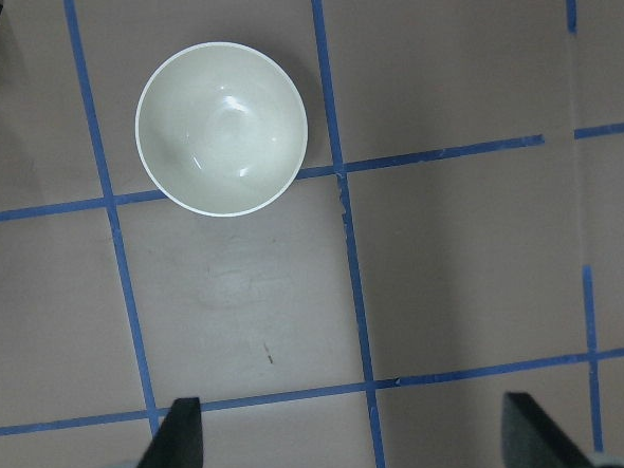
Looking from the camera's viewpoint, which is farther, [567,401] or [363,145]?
[567,401]

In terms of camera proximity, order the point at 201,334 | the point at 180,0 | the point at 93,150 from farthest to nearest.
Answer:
the point at 201,334 → the point at 93,150 → the point at 180,0

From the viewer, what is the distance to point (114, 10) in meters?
0.473

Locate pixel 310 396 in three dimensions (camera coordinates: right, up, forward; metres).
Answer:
(-0.002, -0.180, 0.549)

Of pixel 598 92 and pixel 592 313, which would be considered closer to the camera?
pixel 598 92

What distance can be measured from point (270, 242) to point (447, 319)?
207 millimetres

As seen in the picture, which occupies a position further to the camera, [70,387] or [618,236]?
[70,387]

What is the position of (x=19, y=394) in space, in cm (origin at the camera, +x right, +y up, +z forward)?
(-32.9, -18.1, 56.1)

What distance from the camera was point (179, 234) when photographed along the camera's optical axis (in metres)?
0.520

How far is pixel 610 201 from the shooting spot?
1.625 ft

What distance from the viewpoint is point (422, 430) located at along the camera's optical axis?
0.560m

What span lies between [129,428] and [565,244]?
20.24 inches

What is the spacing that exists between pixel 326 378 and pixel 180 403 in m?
0.426

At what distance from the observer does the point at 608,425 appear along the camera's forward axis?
0.553m

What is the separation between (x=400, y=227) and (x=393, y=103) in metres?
0.126

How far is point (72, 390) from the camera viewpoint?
1.831 ft

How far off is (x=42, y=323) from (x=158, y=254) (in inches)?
6.04

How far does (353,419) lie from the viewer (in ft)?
1.822

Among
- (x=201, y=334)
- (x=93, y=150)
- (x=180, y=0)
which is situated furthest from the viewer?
(x=201, y=334)

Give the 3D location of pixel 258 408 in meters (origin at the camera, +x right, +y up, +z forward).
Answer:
(-0.060, -0.195, 0.555)

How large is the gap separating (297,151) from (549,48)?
26.0 centimetres

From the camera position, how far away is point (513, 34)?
46.6 centimetres

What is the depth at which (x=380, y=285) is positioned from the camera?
52.5 centimetres
